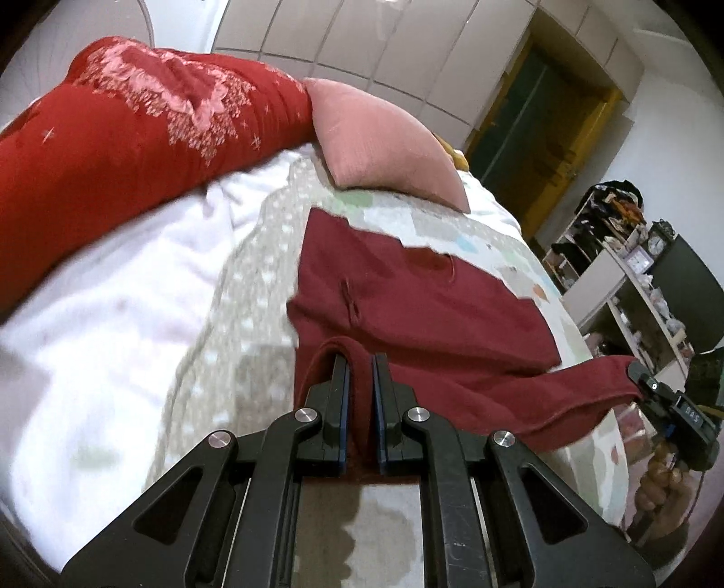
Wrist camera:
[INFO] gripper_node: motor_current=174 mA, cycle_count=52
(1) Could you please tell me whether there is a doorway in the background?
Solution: Yes, there is.
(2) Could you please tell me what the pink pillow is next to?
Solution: The pink pillow is next to the rolled red bedding with a floral design.
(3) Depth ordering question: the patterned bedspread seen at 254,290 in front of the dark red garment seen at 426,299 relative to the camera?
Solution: Yes
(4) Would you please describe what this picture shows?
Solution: Two black grippers are handling a dark red garment laid out on a bed, with red bedding, a pink pillow, a doorway and cluttered shelves in the background.
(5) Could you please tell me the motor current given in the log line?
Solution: 174 mA
